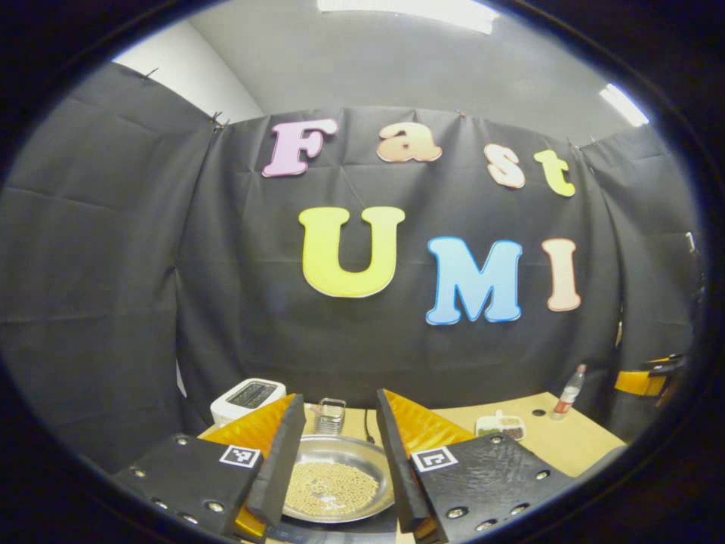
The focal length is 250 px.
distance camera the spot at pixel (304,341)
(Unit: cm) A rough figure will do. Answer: around 79 cm
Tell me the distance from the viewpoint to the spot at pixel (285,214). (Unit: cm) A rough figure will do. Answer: around 85 cm
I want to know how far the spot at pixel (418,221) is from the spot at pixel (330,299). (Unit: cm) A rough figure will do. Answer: around 44 cm
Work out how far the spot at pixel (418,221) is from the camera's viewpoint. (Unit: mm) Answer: around 825 mm
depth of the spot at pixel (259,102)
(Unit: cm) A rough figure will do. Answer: around 141 cm
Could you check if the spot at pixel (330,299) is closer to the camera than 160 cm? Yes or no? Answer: yes
